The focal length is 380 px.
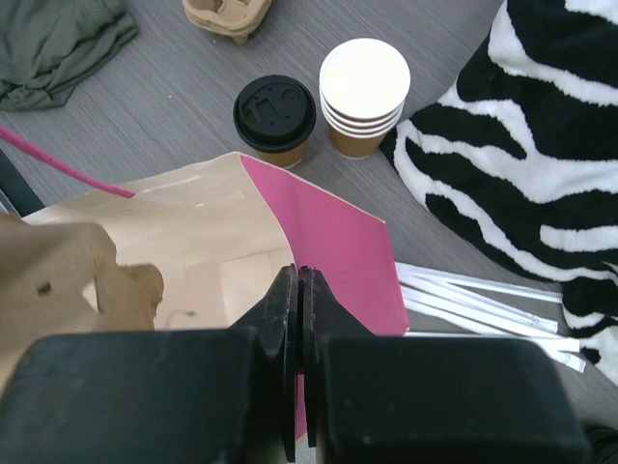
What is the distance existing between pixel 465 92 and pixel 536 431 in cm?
44.6

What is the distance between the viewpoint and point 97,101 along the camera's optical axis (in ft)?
1.69

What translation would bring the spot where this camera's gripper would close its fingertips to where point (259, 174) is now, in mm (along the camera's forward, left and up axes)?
(18, 20, 43)

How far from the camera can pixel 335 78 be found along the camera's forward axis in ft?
1.21

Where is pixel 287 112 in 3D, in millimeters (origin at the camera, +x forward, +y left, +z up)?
(391, 24, 123)

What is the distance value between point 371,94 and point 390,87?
2.0cm

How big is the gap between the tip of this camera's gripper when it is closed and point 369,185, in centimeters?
34.9

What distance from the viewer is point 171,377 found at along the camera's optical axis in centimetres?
3.2

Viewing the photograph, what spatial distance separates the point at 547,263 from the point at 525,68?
8.01 inches

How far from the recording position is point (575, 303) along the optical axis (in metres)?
0.41

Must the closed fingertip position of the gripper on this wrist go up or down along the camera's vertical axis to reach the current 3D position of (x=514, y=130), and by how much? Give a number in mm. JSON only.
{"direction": "up", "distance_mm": 117}

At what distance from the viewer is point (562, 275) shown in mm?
412

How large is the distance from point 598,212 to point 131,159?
526mm

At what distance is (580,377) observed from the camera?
1.399 ft

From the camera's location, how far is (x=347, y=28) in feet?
1.74

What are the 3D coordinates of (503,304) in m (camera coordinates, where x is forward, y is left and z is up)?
(0.443, -0.228, -0.086)

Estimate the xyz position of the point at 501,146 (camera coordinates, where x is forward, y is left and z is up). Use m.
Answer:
(0.380, -0.194, 0.086)

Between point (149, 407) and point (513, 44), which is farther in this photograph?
point (513, 44)

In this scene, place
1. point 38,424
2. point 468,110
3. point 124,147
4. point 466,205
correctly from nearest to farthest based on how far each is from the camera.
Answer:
point 38,424 → point 468,110 → point 466,205 → point 124,147

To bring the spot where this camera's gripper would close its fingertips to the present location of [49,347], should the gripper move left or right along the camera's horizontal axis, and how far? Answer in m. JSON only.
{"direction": "left", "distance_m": 0.021}

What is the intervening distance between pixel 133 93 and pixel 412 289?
0.45 m

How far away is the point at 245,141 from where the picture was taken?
0.40 m

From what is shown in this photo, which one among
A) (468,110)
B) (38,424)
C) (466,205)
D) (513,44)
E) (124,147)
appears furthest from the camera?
(124,147)

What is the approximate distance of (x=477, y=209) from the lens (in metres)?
0.43

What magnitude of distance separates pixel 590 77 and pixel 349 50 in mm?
212

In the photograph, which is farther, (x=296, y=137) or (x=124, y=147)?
(x=124, y=147)

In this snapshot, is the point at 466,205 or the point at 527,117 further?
the point at 466,205
